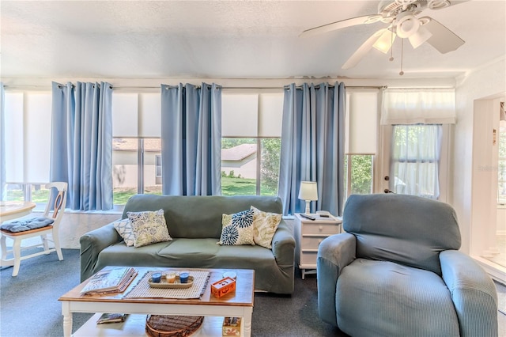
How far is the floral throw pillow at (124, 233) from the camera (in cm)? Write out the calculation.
Edges: (121, 219), (128, 246)
Actual size: about 30.0 cm
Size in pixels = sqrt((128 - 121)^2 + (246 - 219)^2) = 28 px
Focal length: about 230 px
Distance = focal length * actual size / size in pixels = 230 * 30.0 / 28 = 246.4 cm
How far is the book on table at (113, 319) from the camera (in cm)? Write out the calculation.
Edges: (98, 319), (126, 317)
Actual size: about 19.5 cm
Size in pixels = sqrt((126 - 98)^2 + (319 - 317)^2) = 28 px
Distance = focal length * actual size / size in pixels = 230 * 19.5 / 28 = 160.2 cm
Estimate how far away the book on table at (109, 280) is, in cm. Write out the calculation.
Edges: (80, 292), (137, 272)
Actual size: about 43.2 cm
Size in pixels = sqrt((137 - 80)^2 + (292 - 272)^2) = 60 px
Distance = focal length * actual size / size in pixels = 230 * 43.2 / 60 = 165.6 cm
